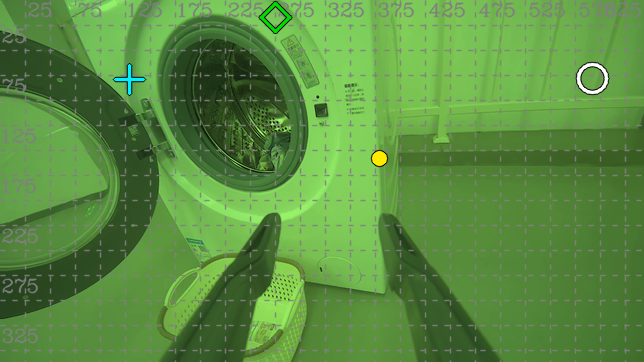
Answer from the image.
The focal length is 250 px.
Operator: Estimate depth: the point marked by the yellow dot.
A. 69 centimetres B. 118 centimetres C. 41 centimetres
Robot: C
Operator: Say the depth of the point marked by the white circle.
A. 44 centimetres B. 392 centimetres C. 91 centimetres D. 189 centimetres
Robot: C
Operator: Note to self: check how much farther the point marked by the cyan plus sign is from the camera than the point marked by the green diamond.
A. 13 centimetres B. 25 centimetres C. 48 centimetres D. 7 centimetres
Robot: A
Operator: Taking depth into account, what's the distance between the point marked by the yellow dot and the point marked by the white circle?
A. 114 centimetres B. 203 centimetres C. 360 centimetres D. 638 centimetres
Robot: A
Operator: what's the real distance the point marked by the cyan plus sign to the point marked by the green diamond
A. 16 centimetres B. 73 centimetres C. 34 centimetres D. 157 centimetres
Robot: C
